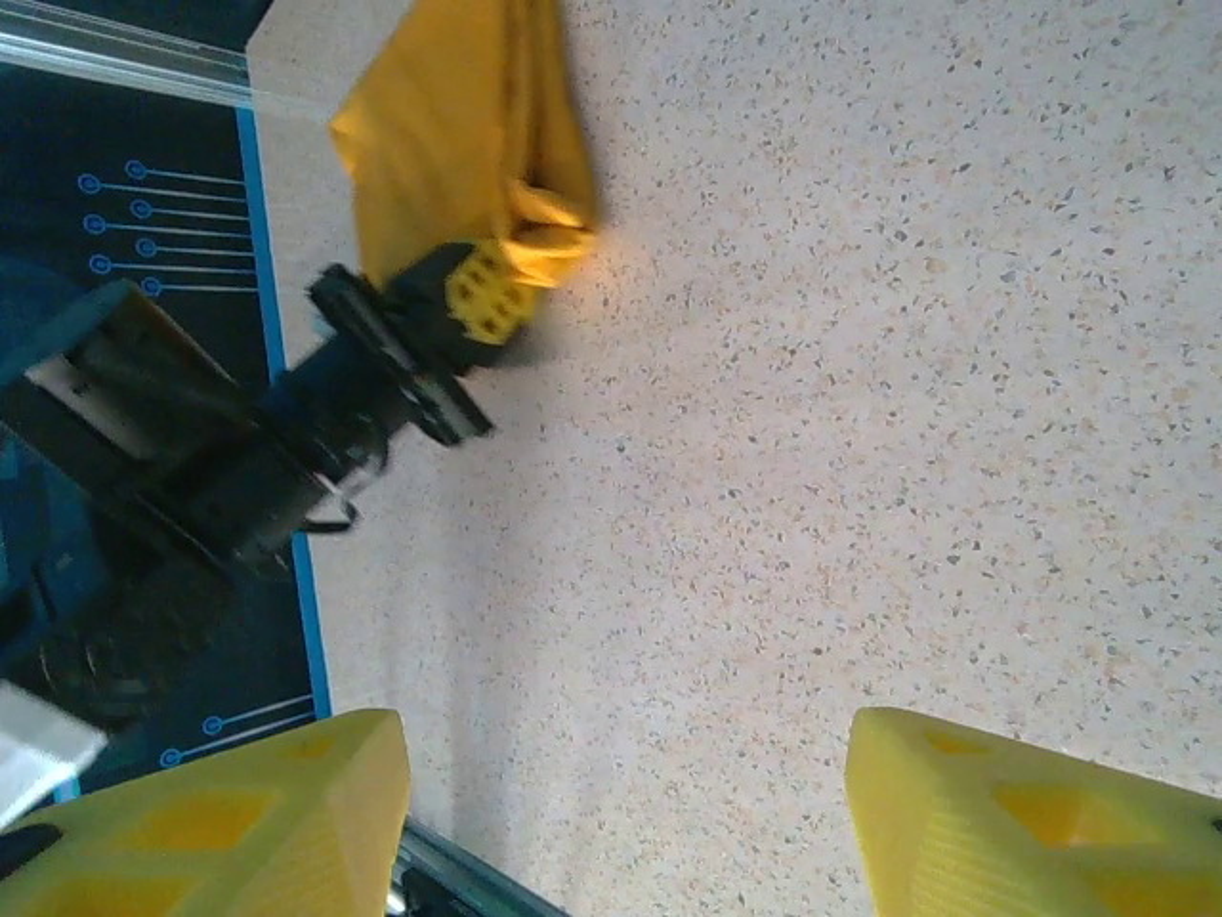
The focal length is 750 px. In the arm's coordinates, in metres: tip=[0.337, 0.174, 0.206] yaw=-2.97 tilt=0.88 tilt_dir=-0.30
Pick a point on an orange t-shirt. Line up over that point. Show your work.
Orange t-shirt: pixel (449, 134)
Spot straight below the gripper: (1096, 531)
Error right in the image ≈ -0.313 m
Error up in the image ≈ 0.187 m
Image right, in the arm's axes = (cos(yaw), sin(yaw)) = (cos(-2.97), sin(-2.97)) = (-0.985, -0.171)
Image up, in the arm's axes = (-sin(yaw), cos(yaw)) = (0.171, -0.985)
Move = error right · image right + error up · image up = -0.313 · (-0.985, -0.171) + 0.187 · (0.171, -0.985) = (0.340, -0.131) m
Target = tip + move = (0.337, 0.174) + (0.340, -0.131) = (0.677, 0.043) m
Length of the move = √(0.340² + (-0.131)²) = 0.364 m
Already lined up (within 0.02 m)? 0.364 ≥ 0.02, so no
